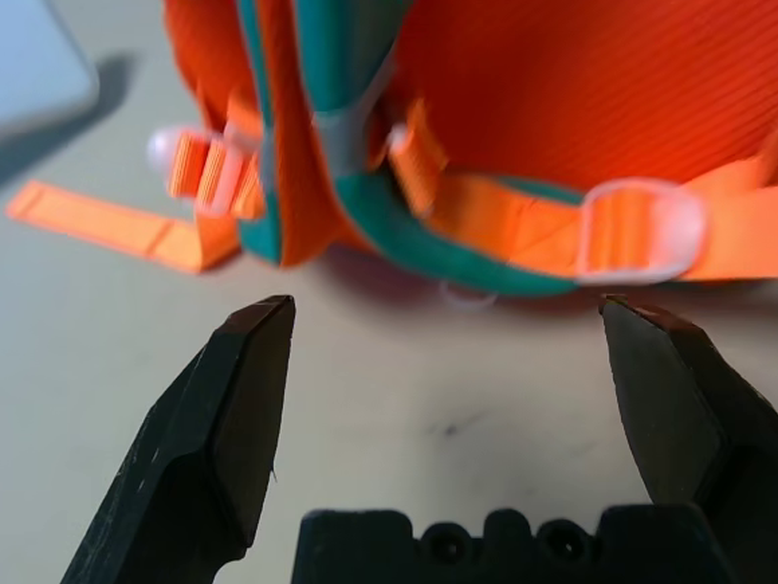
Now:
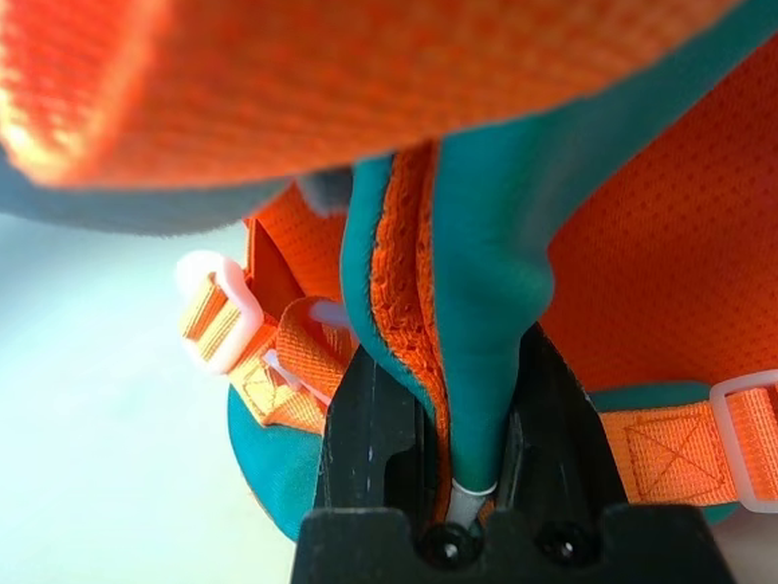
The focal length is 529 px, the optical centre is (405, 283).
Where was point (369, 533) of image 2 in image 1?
on the gripper
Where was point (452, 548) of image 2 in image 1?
on the gripper
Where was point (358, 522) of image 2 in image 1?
on the gripper
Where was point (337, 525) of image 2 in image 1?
on the gripper
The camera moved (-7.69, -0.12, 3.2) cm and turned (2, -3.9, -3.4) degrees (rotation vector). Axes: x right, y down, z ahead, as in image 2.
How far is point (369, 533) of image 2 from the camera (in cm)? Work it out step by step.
In image 1: it moves with the camera, so can't triangulate
Depth by eye ≈ 6.1 cm
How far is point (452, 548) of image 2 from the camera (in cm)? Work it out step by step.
In image 1: it moves with the camera, so can't triangulate
Depth by eye ≈ 6.4 cm
